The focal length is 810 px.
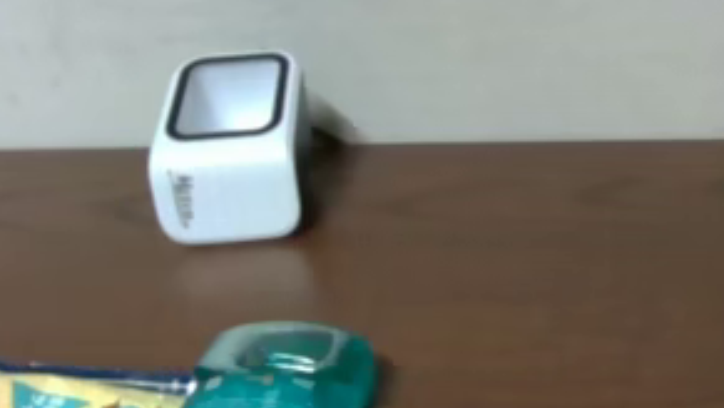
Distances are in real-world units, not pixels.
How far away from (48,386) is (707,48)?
0.447m

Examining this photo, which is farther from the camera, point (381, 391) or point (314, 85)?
point (314, 85)

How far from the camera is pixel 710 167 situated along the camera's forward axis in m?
0.524

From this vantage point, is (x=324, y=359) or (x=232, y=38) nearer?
(x=324, y=359)

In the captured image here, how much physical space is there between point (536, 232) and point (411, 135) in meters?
0.171

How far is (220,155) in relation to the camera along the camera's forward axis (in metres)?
0.495

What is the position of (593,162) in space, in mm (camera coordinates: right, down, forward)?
(164, -29, 556)

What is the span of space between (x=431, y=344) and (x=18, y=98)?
0.452m

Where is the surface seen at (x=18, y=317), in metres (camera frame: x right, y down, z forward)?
(-0.186, 0.064, 0.481)

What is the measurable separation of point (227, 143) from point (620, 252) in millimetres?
240

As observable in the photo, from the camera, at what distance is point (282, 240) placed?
0.518m

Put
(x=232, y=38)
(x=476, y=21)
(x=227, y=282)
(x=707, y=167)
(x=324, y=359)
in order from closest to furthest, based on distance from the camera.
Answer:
(x=324, y=359) → (x=227, y=282) → (x=707, y=167) → (x=476, y=21) → (x=232, y=38)

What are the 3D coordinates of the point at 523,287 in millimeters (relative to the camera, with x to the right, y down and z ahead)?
(89, 45, 432)

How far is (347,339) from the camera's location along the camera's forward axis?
1.187 feet

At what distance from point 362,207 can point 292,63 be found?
103mm

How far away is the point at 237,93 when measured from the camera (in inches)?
21.08

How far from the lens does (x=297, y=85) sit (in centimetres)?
53.2

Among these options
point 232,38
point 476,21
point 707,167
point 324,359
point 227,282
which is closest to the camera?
point 324,359

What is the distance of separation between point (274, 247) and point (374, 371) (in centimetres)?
16.1

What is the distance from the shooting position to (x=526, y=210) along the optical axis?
19.96 inches

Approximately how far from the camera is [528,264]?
45.0cm

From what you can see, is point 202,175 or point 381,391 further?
point 202,175

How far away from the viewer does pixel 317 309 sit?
44.4 centimetres
